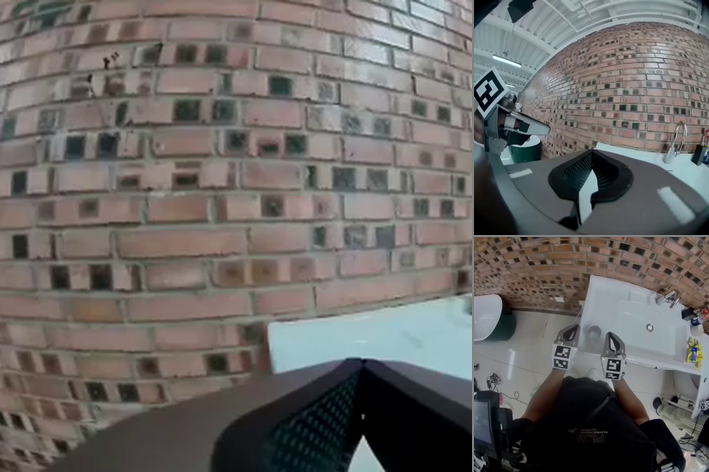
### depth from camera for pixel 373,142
48.2 centimeters

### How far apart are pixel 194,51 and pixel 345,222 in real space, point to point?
46.2 centimeters

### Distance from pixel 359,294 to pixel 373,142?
33.3 centimeters

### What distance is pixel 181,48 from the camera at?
49.9 centimeters

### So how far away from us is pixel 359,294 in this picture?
50.7 centimeters

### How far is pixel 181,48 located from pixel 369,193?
48.9 centimeters

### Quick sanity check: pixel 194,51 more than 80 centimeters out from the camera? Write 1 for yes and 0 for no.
0

